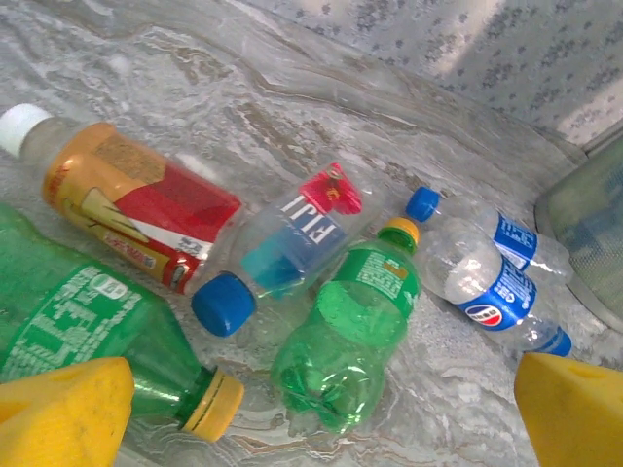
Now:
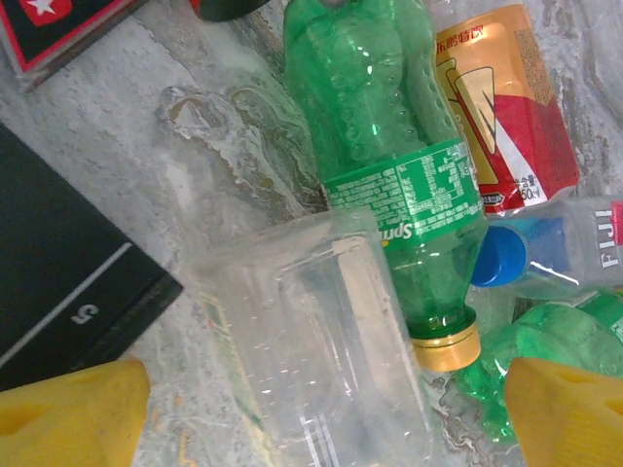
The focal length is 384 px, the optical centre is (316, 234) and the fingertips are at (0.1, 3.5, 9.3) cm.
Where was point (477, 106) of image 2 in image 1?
[109, 218]
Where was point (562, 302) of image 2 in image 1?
[324, 282]
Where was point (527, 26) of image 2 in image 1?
[101, 139]
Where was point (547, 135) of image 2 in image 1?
[179, 200]
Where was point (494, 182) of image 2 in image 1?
[167, 259]
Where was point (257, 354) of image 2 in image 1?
out of view
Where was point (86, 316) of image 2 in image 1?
out of view
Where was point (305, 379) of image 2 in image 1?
out of view
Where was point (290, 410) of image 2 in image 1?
out of view
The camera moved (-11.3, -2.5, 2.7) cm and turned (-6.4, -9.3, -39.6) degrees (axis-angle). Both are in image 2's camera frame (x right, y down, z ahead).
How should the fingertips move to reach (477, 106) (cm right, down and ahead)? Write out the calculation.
In image 1: (109, 218)
Lens distortion: small
Without the rotation = (109, 218) rotated by (6.4, 9.3, 39.6) degrees = (243, 76)
Parallax in x = 243 - 477 = -234 px
Pixels from centre = 243 - 316 = -73 px
Depth = (focal length · move right - pixels from centre · move ahead) / parallax = (384 · (-11.3) - (-73) · 2.7) / (-234) = (-4339.2 - (-197.1)) / (-234) = -4142.1 / (-234) = 17.7 cm
Right of the camera = (x - centre x) · depth / focal length = (477 - 316) · 17.7 / 384 = 7.4 cm
Down from the camera = (y - centre y) · depth / focal length = (106 - 234) · 17.7 / 384 = -5.9 cm
Offset = (right, down, depth) - fingertips = (7.4, -5.9, 17.7) - (0.1, 3.5, 9.3) = (7.3, -9.4, 8.4) cm
Would the fingertips close on that exact spot? no
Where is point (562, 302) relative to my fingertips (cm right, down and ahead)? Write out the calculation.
In image 1: (324, 282)
Lens distortion: small
Without the rotation = (324, 282) rotated by (6.4, 9.3, 39.6) degrees = (363, 257)
Parallax in x = 363 - 562 = -199 px
Pixels from centre = 363 - 316 = 47 px
Depth = (focal length · move right - pixels from centre · move ahead) / parallax = (384 · (-11.3) - 47 · 2.7) / (-199) = (-4339.2 - 126.9) / (-199) = -4466.1 / (-199) = 22.4 cm
Right of the camera ≈ 14.5 cm
Down from the camera ≈ 4.0 cm
Offset = (right, down, depth) - fingertips = (14.5, 4.0, 22.4) - (0.1, 3.5, 9.3) = (14.4, 0.5, 13.1) cm
Would the fingertips close on that exact spot? no
